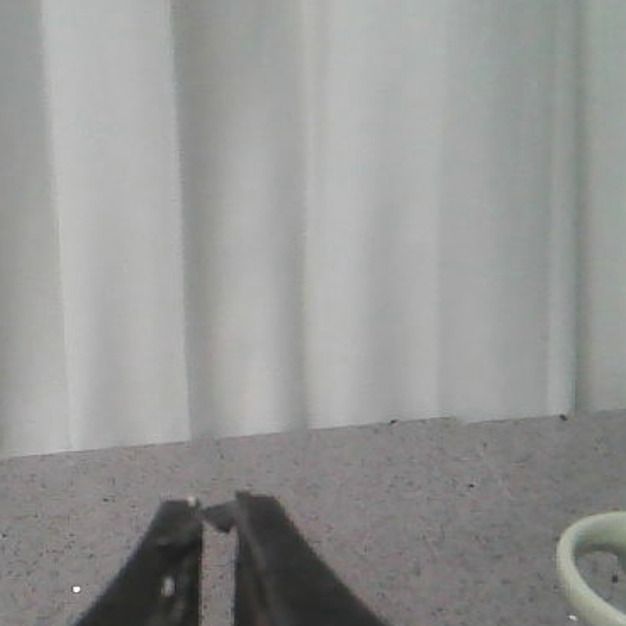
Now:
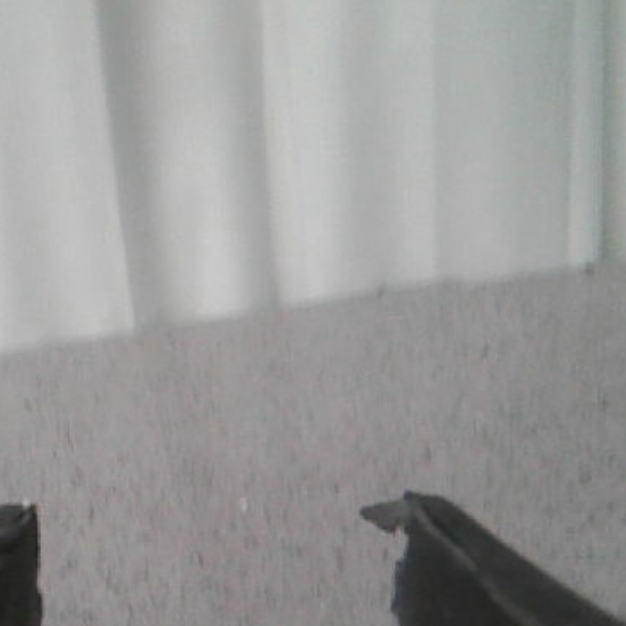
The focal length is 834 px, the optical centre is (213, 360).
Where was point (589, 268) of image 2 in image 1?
[562, 419]
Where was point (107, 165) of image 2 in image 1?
[179, 310]
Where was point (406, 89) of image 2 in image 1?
[419, 269]
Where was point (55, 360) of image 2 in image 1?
[125, 462]
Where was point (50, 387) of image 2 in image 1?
[122, 486]
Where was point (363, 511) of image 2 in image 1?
hidden
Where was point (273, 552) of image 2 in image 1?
out of view
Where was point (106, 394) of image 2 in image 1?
[167, 496]
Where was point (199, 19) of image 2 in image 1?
[260, 206]
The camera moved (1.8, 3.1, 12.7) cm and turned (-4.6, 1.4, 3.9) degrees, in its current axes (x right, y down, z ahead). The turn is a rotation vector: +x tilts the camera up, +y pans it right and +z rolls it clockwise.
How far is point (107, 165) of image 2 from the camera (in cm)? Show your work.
In image 1: (179, 310)
Lens distortion: small
Corrected for the turn = (179, 310) rotated by (4.6, -1.4, -3.9) degrees = (153, 245)
Parallax in y = 245 - 165 = 80 px
Pixels from centre = 245 - 360 = -115 px
Depth = (focal length · move down - pixels from centre · move ahead) / parallax = (834 · 3.1 - (-115) · 12.7) / 80 = (2585.4 - (-1460.5)) / 80 = 4045.9 / 80 = 50.6 cm
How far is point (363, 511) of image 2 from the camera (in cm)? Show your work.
In image 1: hidden, so can't triangulate
Depth ≈ 33.9 cm
